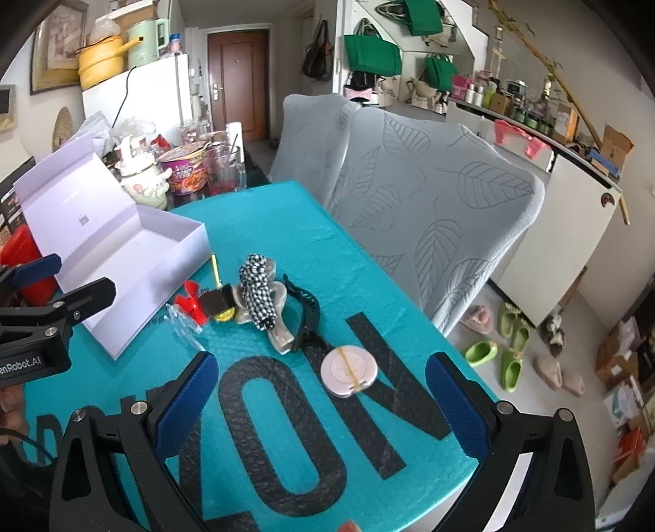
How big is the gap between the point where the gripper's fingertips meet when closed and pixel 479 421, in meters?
0.086

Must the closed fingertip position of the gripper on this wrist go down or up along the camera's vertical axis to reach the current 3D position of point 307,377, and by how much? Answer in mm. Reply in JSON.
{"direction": "down", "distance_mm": 62}

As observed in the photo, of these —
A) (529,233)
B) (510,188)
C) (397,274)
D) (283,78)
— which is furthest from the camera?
(283,78)

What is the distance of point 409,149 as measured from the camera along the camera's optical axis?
43.9cm

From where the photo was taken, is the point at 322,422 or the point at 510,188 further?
the point at 510,188

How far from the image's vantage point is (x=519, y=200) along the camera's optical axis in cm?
26.6

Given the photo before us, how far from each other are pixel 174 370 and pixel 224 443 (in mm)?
100

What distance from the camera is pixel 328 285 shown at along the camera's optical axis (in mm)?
325

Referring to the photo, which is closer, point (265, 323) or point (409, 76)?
point (265, 323)

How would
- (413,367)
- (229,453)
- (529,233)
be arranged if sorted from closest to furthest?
(229,453), (413,367), (529,233)

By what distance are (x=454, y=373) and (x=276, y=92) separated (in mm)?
3984

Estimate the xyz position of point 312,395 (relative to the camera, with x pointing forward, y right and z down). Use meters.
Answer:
(0.224, -0.009, 0.112)

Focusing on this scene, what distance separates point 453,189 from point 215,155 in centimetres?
49.5

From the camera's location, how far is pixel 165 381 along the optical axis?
8.53 inches

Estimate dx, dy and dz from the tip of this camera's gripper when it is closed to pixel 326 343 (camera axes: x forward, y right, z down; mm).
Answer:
(136, 4, 33)

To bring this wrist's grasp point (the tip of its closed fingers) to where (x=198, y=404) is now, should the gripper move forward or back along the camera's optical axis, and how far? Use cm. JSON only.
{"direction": "back", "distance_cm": 4.6}

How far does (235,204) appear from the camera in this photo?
1.494 feet

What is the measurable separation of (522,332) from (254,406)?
4.897ft

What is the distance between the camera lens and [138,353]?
236 millimetres

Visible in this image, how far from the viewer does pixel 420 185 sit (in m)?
0.427

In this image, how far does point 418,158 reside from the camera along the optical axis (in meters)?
0.427

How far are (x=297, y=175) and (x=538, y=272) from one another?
1.296m

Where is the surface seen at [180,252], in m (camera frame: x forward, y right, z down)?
(0.301, -0.190, -0.036)

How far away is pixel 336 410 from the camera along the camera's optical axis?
0.213 m

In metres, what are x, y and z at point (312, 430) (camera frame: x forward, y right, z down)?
(0.199, -0.009, 0.137)

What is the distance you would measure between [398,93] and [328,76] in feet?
2.060

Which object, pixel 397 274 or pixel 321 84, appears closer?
pixel 397 274
